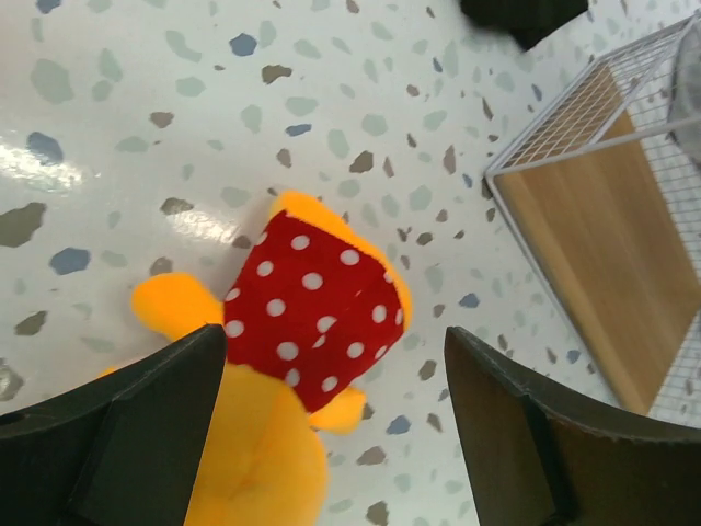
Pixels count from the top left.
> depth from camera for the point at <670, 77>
Looks like 46.8 cm.
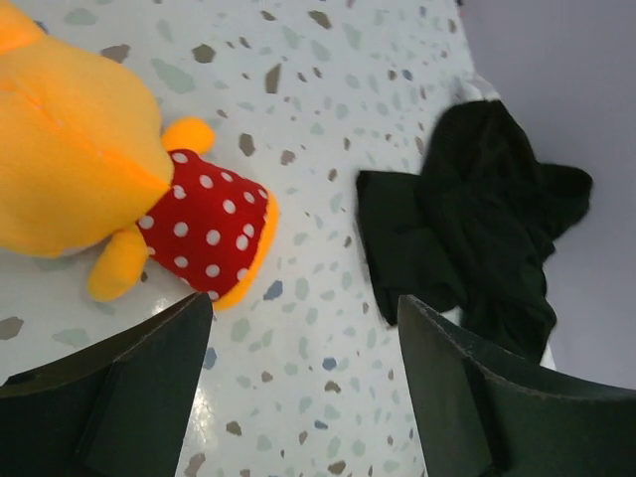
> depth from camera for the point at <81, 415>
Looks like 6.9 cm.
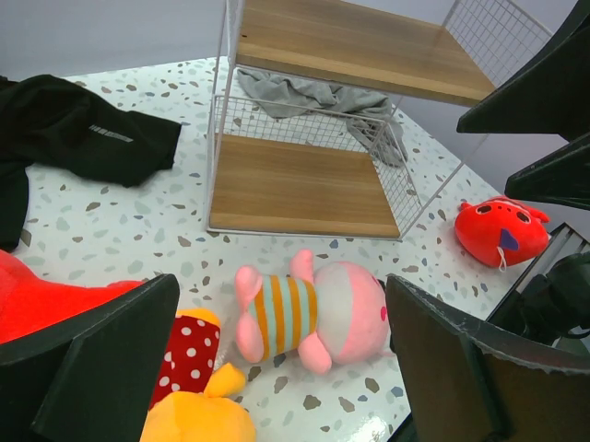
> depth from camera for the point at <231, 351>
Looks like 39.5 cm.
